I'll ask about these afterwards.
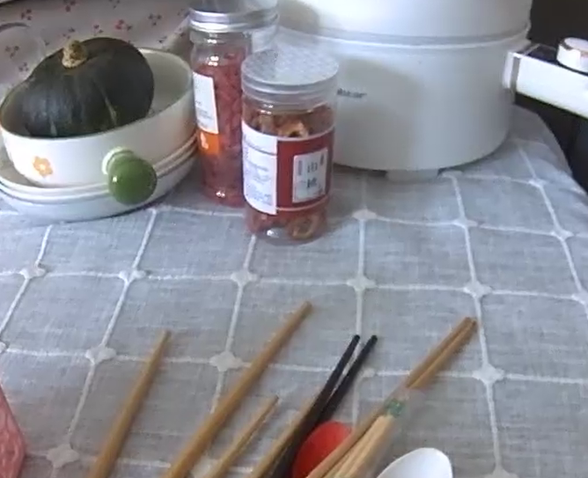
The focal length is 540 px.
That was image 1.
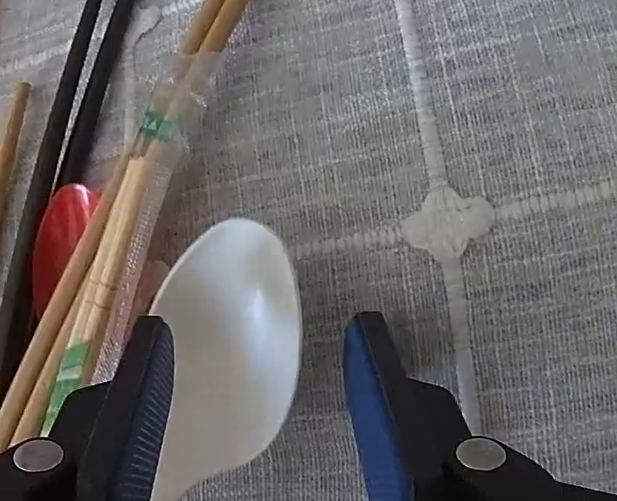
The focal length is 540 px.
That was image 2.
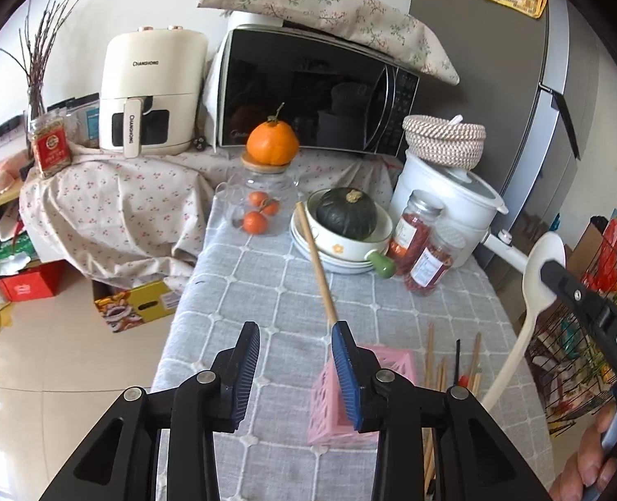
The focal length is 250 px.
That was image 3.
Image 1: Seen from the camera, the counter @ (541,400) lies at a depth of 325 millimetres.
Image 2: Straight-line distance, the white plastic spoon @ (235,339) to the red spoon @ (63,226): 53 millimetres.
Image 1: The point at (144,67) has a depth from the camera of 463 millimetres.
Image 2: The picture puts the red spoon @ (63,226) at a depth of 144 millimetres.
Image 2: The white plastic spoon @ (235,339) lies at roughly 124 millimetres from the camera.
